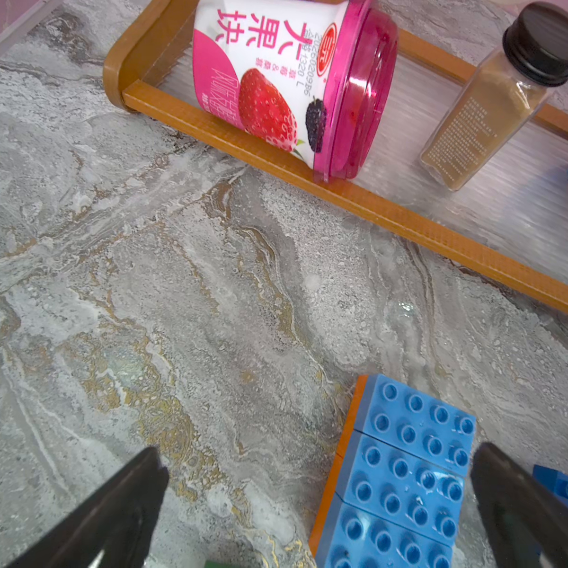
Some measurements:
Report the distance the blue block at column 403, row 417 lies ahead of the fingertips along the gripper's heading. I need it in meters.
0.064
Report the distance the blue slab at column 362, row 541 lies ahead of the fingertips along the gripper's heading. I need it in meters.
0.022
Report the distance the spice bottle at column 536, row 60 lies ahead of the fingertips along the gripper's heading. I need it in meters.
0.136
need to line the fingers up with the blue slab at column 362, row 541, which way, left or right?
right
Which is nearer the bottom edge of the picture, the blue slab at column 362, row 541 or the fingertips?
the blue slab at column 362, row 541
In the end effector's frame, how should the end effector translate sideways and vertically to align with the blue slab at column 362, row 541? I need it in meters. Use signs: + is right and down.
[0.021, 0.088]
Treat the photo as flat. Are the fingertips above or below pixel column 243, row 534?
above
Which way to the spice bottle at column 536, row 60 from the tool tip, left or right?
right
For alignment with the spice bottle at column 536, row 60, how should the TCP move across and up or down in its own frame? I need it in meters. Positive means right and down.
[0.114, -0.109]
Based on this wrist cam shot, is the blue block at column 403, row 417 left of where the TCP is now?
no
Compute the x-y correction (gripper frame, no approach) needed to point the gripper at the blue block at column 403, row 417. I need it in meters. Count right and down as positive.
[0.047, 0.057]
